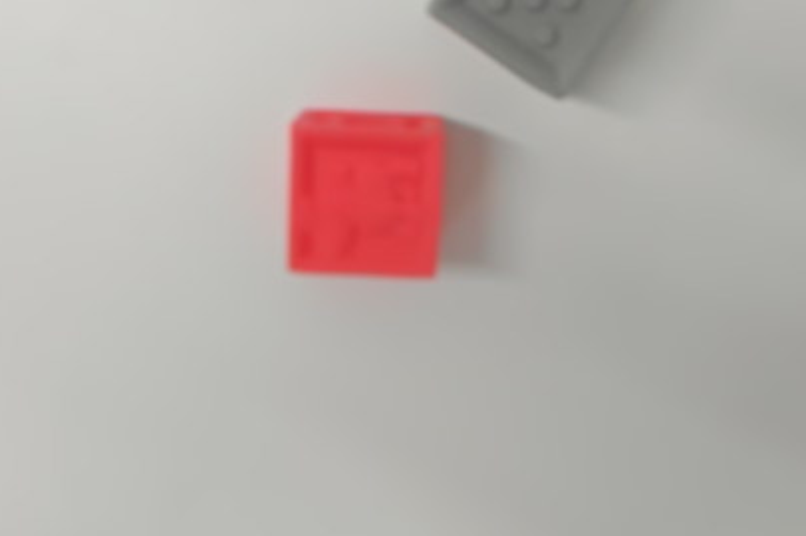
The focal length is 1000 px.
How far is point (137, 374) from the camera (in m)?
0.429
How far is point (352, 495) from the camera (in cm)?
44.4
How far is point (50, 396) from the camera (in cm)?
43.2
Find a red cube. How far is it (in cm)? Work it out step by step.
Pixel: (364, 217)
Endpoints: (292, 191), (438, 196)
Size in the image = √((438 - 292)² + (196 - 191)²) = 146 px
Real size ≈ 5.2 cm
Depth = focal length · real size / size in the image = 1000 · 5.2 / 146 = 35.6 cm
